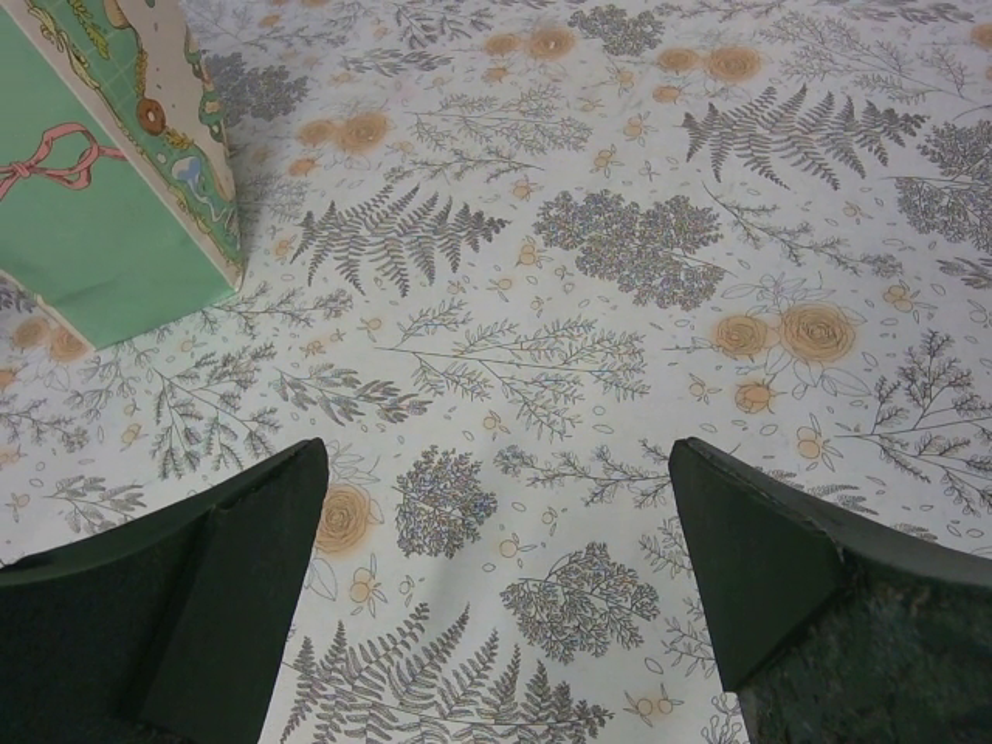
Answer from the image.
end effector tip to the flowery table cloth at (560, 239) distance - 28.0cm
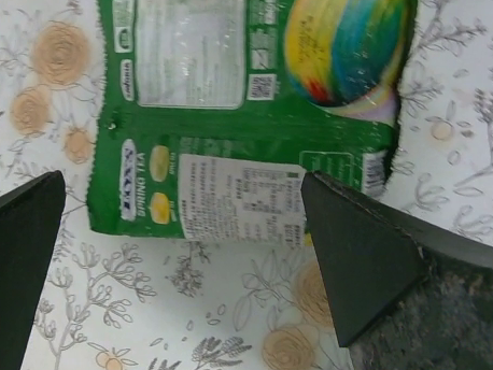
end effector tip to the green printed packet distance - 6.2cm
